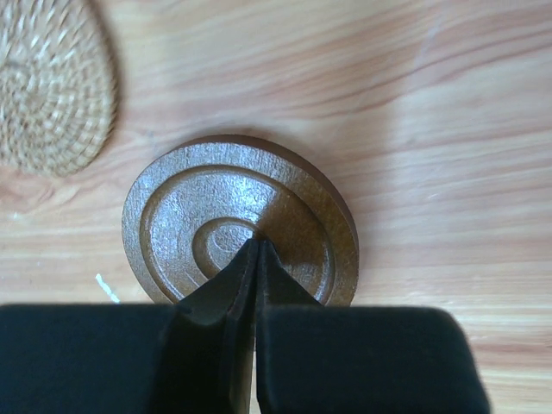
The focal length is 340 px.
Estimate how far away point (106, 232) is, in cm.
17.6
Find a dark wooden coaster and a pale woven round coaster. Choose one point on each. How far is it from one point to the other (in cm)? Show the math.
Dark wooden coaster: at (222, 190), depth ≈ 13.7 cm
Pale woven round coaster: at (58, 82), depth ≈ 13.7 cm
Offset across the image ≈ 8.2 cm
Depth offset = 13.7 − 13.7 = 0.0 cm
Distance = √(offset across the image² + depth offset²) = √(8.2² + 0.0²) = 8.2 cm
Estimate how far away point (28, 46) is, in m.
0.133
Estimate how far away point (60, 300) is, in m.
0.212
